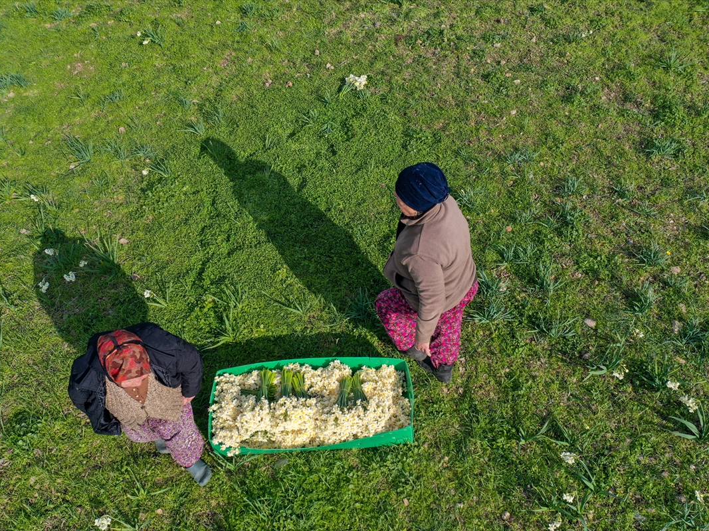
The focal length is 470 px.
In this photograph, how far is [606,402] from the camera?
146 inches

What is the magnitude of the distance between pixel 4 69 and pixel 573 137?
26.1ft

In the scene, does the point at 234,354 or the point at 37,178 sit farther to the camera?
the point at 37,178

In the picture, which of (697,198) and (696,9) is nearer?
(697,198)

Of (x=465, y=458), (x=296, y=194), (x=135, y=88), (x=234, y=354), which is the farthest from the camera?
(x=135, y=88)

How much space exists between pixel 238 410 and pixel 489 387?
2055 millimetres

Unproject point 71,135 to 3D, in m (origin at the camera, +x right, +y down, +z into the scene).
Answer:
(-3.58, -1.66, 6.04)

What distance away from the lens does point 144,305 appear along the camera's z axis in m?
4.59

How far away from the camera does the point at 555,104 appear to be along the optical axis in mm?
5774

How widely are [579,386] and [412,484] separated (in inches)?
63.4

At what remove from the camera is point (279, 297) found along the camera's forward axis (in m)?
4.56

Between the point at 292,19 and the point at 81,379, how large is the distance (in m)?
6.34

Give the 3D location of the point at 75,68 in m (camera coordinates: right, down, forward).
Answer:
(-4.01, -2.84, 6.87)

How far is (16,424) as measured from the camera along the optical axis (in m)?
3.98

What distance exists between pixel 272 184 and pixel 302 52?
2.58 meters

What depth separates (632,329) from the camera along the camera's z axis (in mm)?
4041

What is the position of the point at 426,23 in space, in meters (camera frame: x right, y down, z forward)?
(1.09, -3.62, 6.91)

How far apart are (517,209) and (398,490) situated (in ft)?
10.1

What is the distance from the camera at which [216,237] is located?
4.97m

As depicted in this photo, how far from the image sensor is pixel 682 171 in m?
5.02

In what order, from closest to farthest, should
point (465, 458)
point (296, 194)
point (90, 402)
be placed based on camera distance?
point (90, 402)
point (465, 458)
point (296, 194)

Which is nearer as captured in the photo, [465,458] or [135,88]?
[465,458]

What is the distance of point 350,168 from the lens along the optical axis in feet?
17.7
